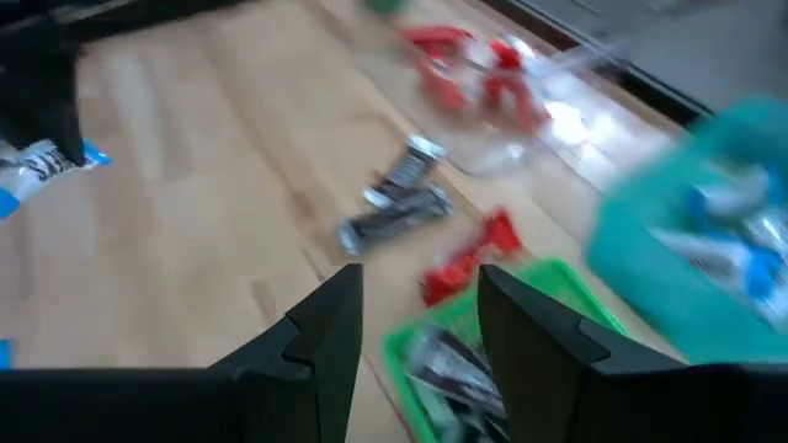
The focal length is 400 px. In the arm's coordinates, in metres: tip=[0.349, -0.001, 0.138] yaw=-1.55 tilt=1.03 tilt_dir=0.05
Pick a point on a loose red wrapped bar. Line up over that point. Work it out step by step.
Loose red wrapped bar: pixel (466, 257)
Going straight down, the gripper lands at: (426, 389)
Offset right in the image ≈ 0.031 m
Offset up in the image ≈ 0.093 m
Image right, in the arm's axes = (cos(yaw), sin(yaw)) = (cos(-1.55), sin(-1.55)) = (0.021, -1.000)
Image up, in the arm's axes = (-sin(yaw), cos(yaw)) = (1.000, 0.021)
Move = offset right × image right + offset up × image up = 0.031 × (0.021, -1.000) + 0.093 × (1.000, 0.021) = (0.094, -0.029) m
Target = tip + move = (0.349, -0.001) + (0.094, -0.029) = (0.443, -0.030) m
Length of the move = √(0.094² + (-0.029)²) = 0.098 m
Lined up already (within 0.02 m)? 0.098 ≥ 0.02, so no
